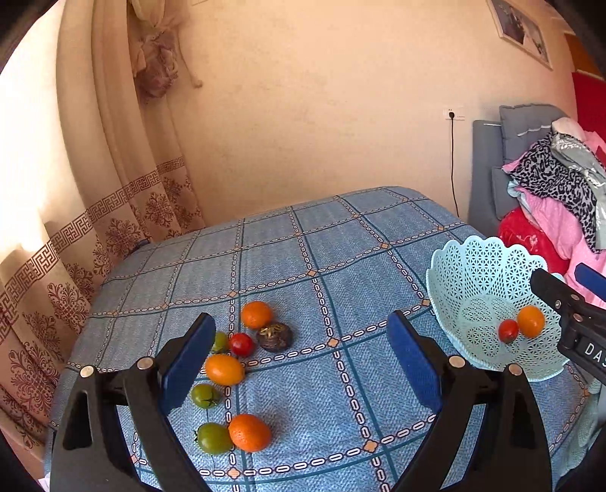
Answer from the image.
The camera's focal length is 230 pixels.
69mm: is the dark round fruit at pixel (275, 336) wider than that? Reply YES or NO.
NO.
